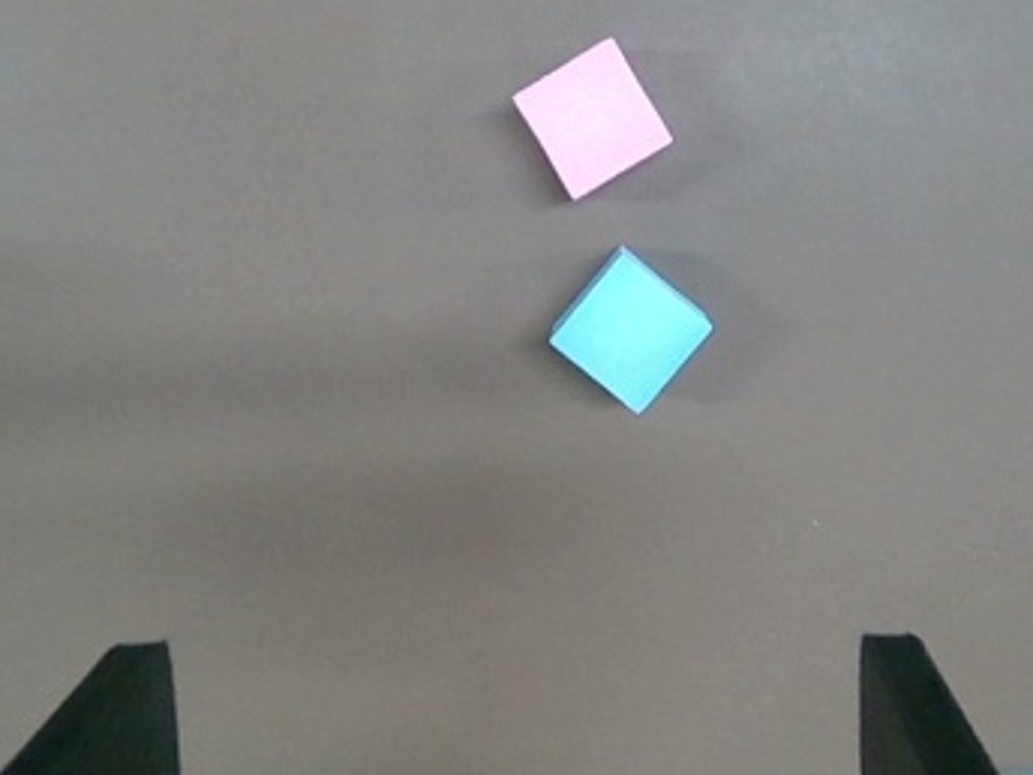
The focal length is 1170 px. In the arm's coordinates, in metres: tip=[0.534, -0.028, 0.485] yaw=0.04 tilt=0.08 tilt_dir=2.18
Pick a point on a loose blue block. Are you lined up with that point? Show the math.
Loose blue block: pixel (626, 331)
Spot straight below the gripper: (606, 314)
Offset right in the picture ≈ 0.010 m
Offset up in the picture ≈ -0.009 m
Picture right, in the arm's axes = (cos(yaw), sin(yaw)) = (cos(0.04), sin(0.04)) = (0.999, 0.040)
Picture up, in the arm's axes = (-sin(yaw), cos(yaw)) = (-0.040, 0.999)
Move = offset right × picture right + offset up × picture up = 0.010 × (0.999, 0.040) + (-0.009) × (-0.040, 0.999) = (0.010, -0.009) m
Target = tip + move = (0.534, -0.028) + (0.010, -0.009) = (0.544, -0.037) m
Distance to move = √(0.010² + (-0.009)²) = 0.013 m
Lined up (within 0.02 m)? 0.013 < 0.02, so yes
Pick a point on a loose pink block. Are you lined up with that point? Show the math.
Loose pink block: pixel (590, 121)
Spot straight below the gripper: (606, 314)
Offset right in the picture ≈ -0.007 m
Offset up in the picture ≈ 0.097 m
Picture right, in the arm's axes = (cos(yaw), sin(yaw)) = (cos(0.04), sin(0.04)) = (0.999, 0.040)
Picture up, in the arm's axes = (-sin(yaw), cos(yaw)) = (-0.040, 0.999)
Move = offset right × picture right + offset up × picture up = -0.007 × (0.999, 0.040) + 0.097 × (-0.040, 0.999) = (-0.011, 0.097) m
Target = tip + move = (0.534, -0.028) + (-0.011, 0.097) = (0.523, 0.069) m
Distance to move = √((-0.011)² + 0.097²) = 0.098 m
Lined up (within 0.02 m)? 0.098 ≥ 0.02, so no
